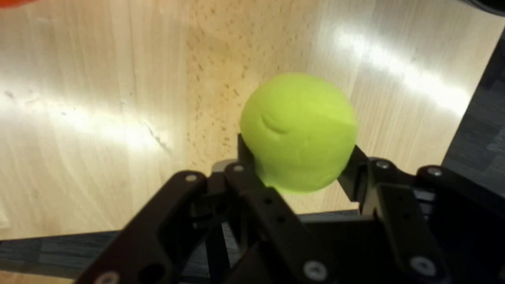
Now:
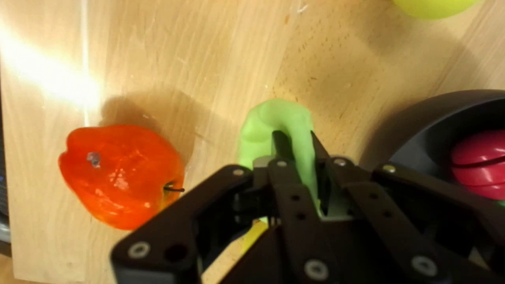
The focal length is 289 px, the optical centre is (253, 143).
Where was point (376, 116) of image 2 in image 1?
out of view
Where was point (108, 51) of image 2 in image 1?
out of view
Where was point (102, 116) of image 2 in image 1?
out of view
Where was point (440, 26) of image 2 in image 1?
out of view
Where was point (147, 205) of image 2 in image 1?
out of view
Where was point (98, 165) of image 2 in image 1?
out of view
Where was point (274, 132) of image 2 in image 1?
moved
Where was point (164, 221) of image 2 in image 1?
on the gripper
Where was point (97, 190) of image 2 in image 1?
out of view
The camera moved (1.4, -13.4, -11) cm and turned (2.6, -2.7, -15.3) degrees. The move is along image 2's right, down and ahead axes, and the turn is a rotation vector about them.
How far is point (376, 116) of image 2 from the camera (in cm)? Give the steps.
In image 1: out of view, so can't triangulate
Depth: about 25.3 cm
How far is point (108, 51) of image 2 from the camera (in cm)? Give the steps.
In image 1: out of view, so can't triangulate
Depth: about 21.5 cm
